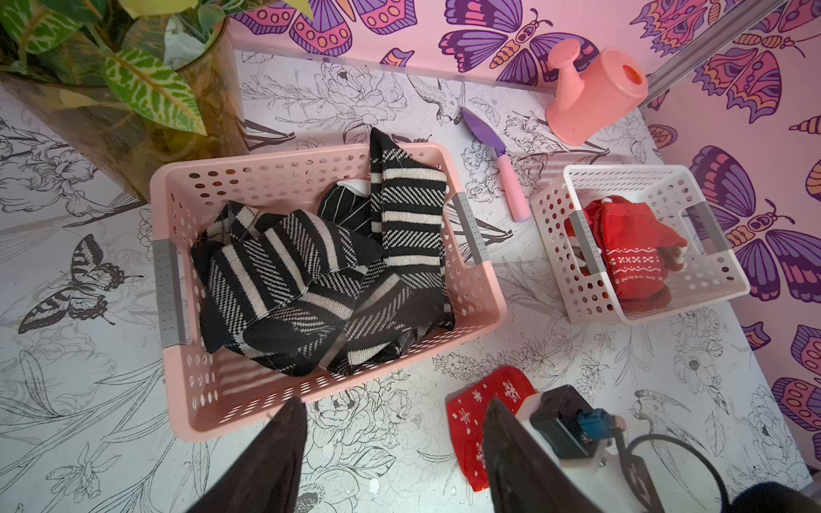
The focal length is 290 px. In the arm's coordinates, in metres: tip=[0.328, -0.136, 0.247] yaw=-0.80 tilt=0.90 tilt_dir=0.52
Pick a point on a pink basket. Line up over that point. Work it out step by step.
Pink basket: at (311, 154)
Spot straight below the gripper: (339, 392)
Gap right in the image ≈ -0.045 m
Gap up in the image ≈ 0.207 m
Image right, in the arm's axes = (cos(yaw), sin(yaw)) = (cos(-0.80), sin(-0.80)) = (0.697, -0.717)
Image up, in the arm's axes = (-sin(yaw), cos(yaw)) = (0.717, 0.697)
Move = gap right × image right + gap up × image up = -0.045 × (0.697, -0.717) + 0.207 × (0.717, 0.697) = (0.117, 0.177) m
Target = tip + move = (0.328, -0.136) + (0.117, 0.177) = (0.445, 0.041) m
Length of the move = √(0.117² + 0.177²) = 0.212 m
Lined up already (within 0.02 m)? 0.212 ≥ 0.02, so no
